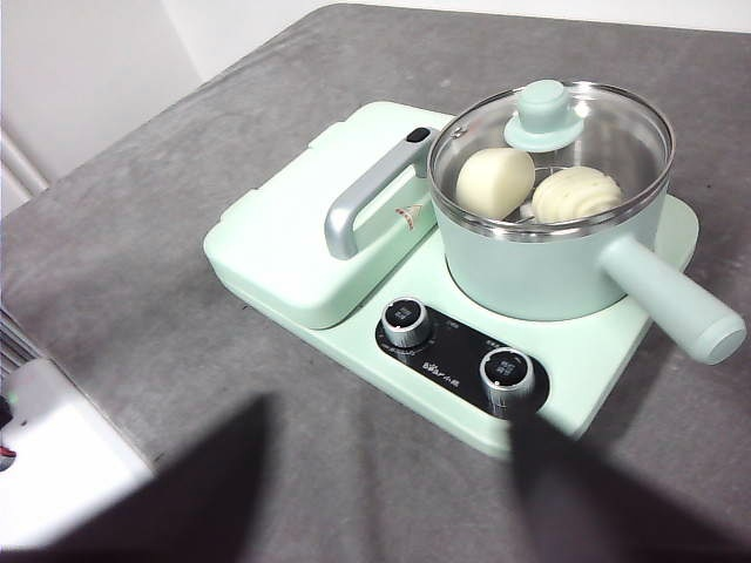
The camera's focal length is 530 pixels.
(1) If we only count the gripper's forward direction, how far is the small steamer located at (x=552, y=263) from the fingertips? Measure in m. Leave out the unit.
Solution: 0.204
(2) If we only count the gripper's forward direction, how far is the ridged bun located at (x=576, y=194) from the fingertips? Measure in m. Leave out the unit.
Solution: 0.247
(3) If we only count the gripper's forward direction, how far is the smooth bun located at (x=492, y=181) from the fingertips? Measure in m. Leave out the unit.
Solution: 0.278
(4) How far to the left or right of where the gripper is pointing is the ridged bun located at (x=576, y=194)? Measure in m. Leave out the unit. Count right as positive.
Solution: 0.128
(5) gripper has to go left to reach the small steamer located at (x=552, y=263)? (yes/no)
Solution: no
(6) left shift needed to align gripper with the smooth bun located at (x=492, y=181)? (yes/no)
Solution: no
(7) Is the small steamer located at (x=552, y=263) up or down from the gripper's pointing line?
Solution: down
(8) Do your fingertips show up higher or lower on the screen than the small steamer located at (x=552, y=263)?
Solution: lower
